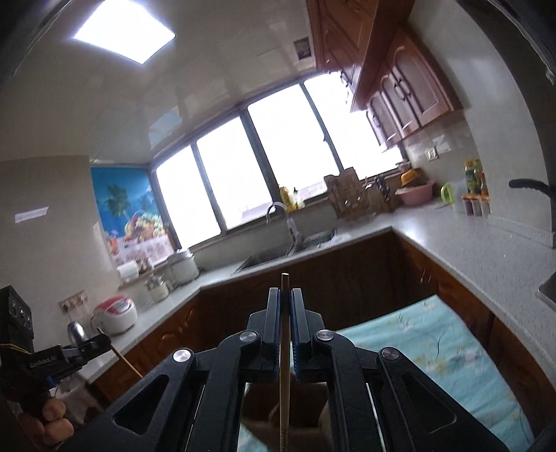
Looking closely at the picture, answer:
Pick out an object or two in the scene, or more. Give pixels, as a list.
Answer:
- ceiling light [123, 30]

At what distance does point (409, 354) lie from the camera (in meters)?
0.326

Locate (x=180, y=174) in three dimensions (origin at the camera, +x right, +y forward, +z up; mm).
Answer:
(-1065, 1999, 672)

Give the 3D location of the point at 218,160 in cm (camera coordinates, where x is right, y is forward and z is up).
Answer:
(-61.8, 190.2, 74.2)

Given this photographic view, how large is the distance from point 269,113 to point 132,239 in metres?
1.699

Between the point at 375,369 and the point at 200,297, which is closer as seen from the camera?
the point at 375,369

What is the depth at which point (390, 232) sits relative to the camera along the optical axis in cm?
106.1

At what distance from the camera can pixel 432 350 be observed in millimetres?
300

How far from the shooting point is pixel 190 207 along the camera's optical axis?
6.709ft

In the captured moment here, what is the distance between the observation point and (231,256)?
6.282 ft

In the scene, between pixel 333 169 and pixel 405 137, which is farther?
pixel 333 169

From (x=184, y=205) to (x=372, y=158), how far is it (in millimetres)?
1863

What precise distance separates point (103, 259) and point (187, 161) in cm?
127.6

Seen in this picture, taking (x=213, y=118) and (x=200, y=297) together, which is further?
(x=213, y=118)

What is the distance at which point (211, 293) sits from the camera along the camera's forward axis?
138.9 centimetres

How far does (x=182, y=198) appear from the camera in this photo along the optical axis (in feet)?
6.702

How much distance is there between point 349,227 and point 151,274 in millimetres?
1569

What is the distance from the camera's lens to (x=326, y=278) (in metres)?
1.189
